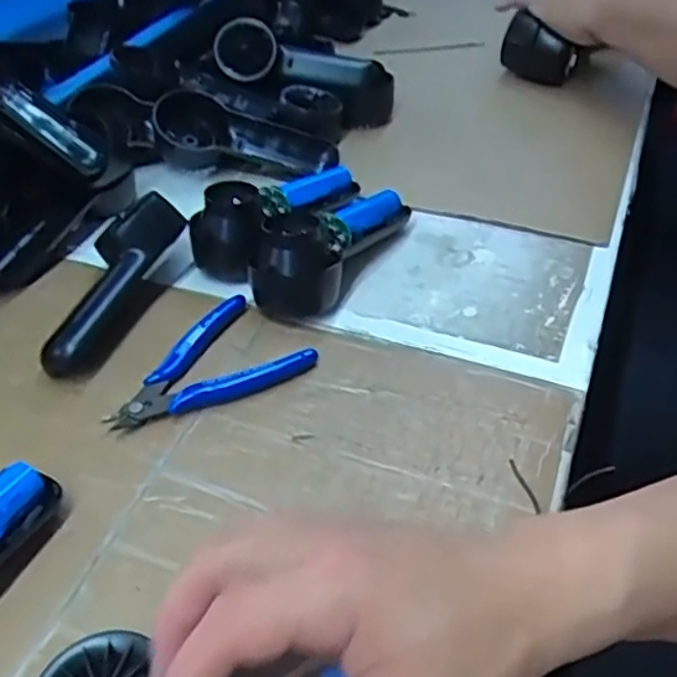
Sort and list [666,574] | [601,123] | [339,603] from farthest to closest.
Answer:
[601,123], [666,574], [339,603]

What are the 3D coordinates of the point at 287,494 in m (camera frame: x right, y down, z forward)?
(-0.027, 0.081, 0.368)

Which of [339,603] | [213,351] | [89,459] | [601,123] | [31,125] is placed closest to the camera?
[339,603]

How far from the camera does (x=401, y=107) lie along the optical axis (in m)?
0.672

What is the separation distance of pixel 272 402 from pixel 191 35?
0.473 metres

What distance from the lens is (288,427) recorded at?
1.310ft

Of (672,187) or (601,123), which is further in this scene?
(672,187)

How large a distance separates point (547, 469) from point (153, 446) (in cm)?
21.3

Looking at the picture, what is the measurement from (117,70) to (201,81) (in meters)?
0.074

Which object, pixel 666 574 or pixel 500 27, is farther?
pixel 500 27

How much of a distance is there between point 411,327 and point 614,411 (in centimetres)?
40.5

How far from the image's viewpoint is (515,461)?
0.377 meters

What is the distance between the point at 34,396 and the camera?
1.379 ft

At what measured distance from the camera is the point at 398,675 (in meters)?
0.227

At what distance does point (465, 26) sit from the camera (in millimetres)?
827

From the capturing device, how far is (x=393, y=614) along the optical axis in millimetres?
226

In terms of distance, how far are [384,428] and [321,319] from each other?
3.95 inches

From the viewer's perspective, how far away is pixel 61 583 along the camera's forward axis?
33.6 cm

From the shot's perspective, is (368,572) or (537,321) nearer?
(368,572)

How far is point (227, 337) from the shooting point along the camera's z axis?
1.470 feet

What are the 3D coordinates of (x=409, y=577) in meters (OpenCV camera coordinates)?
(0.023, 0.078, 0.232)

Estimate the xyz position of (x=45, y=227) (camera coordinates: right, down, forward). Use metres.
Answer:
(-0.225, -0.085, 0.546)

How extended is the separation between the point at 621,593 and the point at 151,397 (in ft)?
0.873
